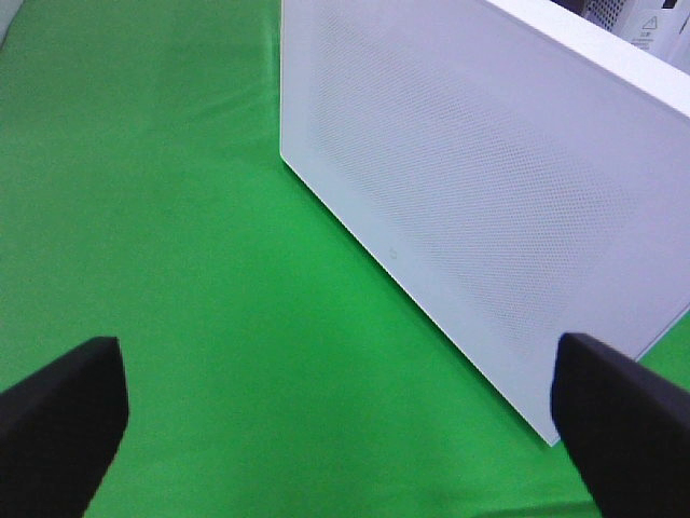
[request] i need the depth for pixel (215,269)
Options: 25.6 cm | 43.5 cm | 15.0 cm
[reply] 43.5 cm
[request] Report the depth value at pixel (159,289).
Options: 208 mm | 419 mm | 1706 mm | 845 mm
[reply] 419 mm
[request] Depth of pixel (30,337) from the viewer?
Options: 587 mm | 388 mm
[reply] 388 mm
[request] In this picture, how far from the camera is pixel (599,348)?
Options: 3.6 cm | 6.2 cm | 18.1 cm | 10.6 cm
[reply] 10.6 cm
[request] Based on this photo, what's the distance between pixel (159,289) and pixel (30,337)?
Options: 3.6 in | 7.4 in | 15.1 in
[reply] 3.6 in
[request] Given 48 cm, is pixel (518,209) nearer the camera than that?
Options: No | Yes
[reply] Yes
